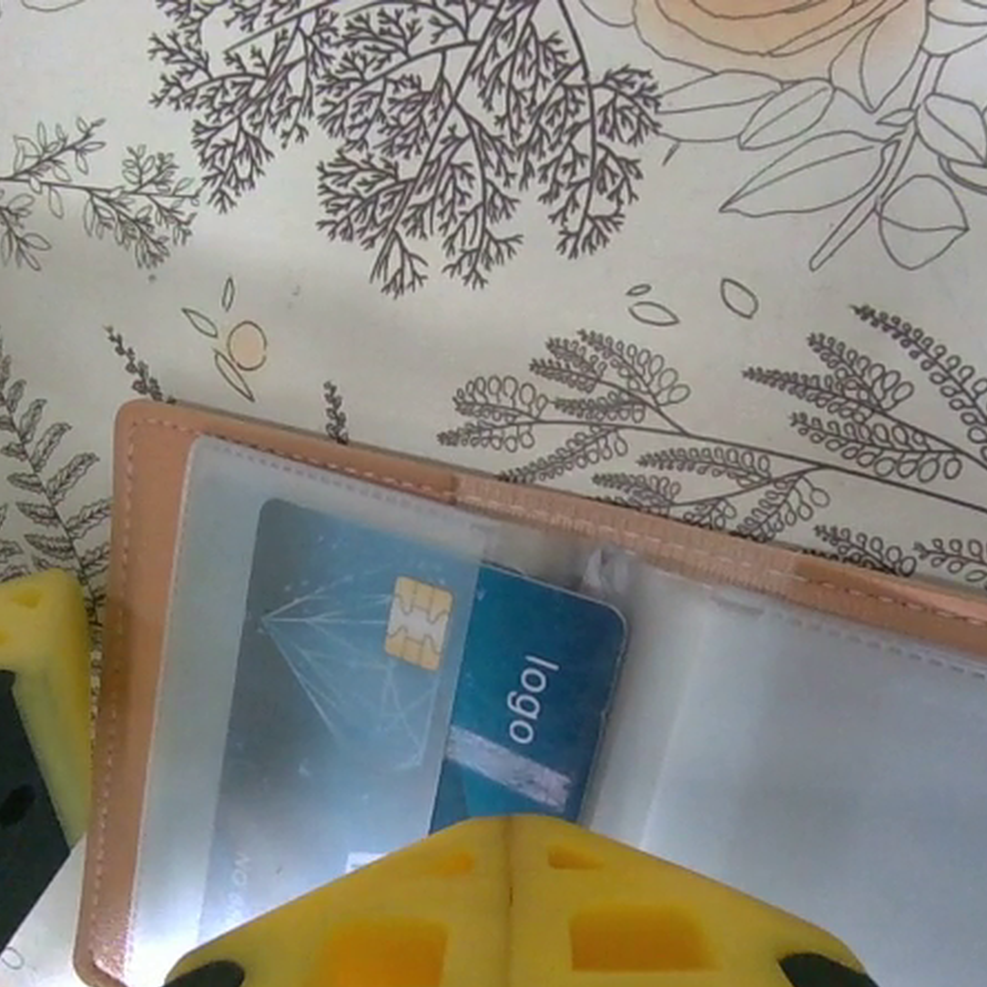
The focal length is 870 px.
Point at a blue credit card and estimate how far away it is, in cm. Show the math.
Position in the image: (544, 648)
Edge pixels: (456, 697), (601, 727)
Size in the image = sqrt((601 - 456)^2 + (727 - 697)^2) = 148 px
Physical size ≈ 2.0 cm
Depth = focal length * physical size / size in the image = 870 * 2.0 / 148 = 11.8 cm
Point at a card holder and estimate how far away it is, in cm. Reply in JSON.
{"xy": [952, 777], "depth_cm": 9.9}
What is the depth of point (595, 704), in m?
0.112
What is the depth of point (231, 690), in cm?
13.5
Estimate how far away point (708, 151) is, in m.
0.102
